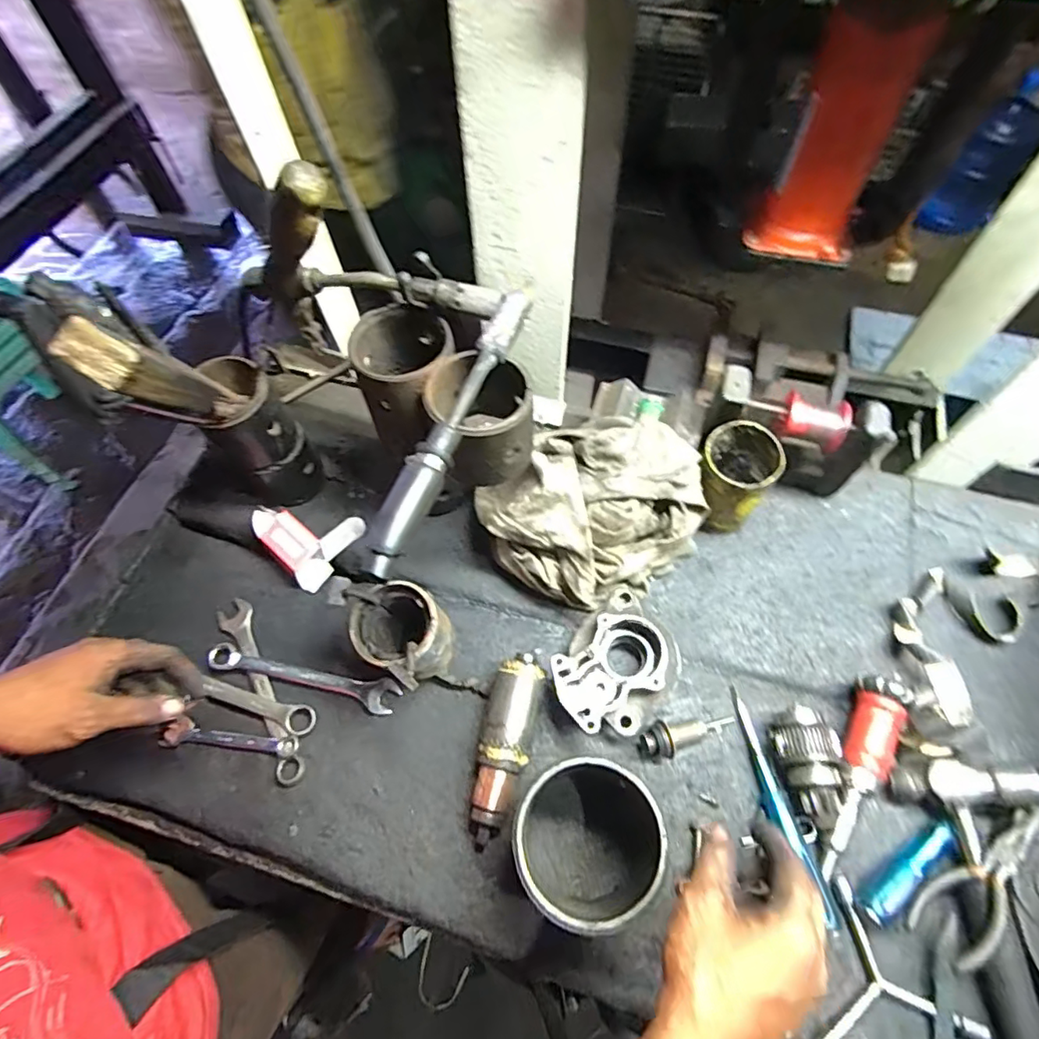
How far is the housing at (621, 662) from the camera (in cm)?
53.7
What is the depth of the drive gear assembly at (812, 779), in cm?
49.6
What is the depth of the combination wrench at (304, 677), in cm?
56.8
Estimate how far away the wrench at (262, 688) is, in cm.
56.5
